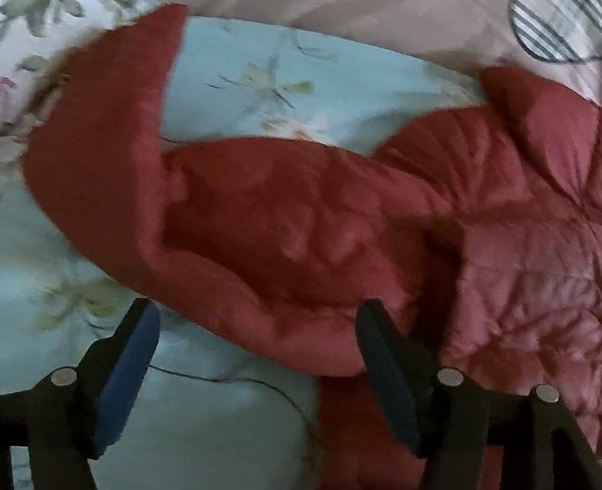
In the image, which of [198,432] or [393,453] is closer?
[393,453]

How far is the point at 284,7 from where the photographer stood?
1.116ft

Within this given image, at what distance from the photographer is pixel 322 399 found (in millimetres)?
193

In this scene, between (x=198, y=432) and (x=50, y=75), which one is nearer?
(x=198, y=432)

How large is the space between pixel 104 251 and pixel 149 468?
4.80 inches

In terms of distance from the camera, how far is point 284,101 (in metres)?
0.30

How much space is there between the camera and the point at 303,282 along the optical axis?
7.06 inches

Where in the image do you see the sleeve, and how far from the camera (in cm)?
(133,155), 15.3 cm

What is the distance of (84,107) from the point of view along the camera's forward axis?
18.1 cm

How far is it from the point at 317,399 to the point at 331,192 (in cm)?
12.0

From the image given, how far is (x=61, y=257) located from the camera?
20.0 centimetres

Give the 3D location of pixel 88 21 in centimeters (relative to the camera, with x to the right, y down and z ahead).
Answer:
(-20.7, -22.0, 26.1)

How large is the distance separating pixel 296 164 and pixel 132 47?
0.429 ft

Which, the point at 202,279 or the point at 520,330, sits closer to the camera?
the point at 202,279

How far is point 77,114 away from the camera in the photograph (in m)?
0.18

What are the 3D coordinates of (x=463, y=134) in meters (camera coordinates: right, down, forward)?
(0.141, -0.090, 0.276)

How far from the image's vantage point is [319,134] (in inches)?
11.65

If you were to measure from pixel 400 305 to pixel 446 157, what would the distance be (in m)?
0.13
